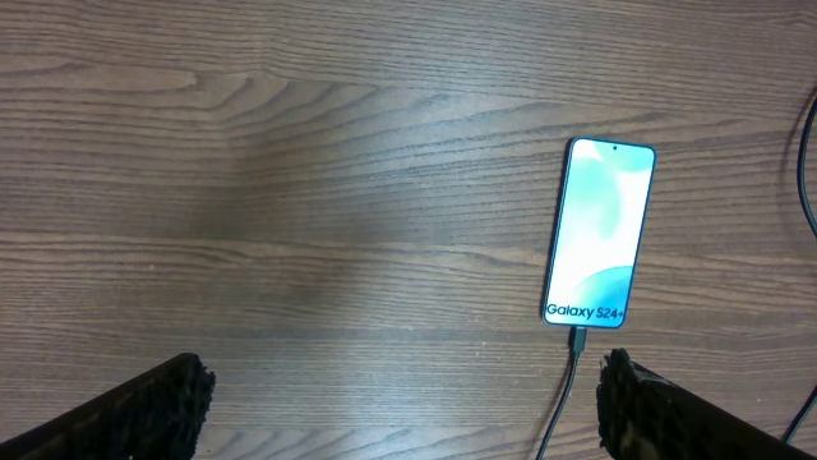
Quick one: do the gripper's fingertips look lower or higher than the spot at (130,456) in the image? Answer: Higher.
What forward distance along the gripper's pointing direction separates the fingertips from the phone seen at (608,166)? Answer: 25.4 cm.
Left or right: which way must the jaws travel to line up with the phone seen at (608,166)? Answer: Right.
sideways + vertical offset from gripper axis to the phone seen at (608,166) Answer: Right: 16.2 cm, down: 2.9 cm.
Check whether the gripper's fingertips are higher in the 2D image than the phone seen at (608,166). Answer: No.
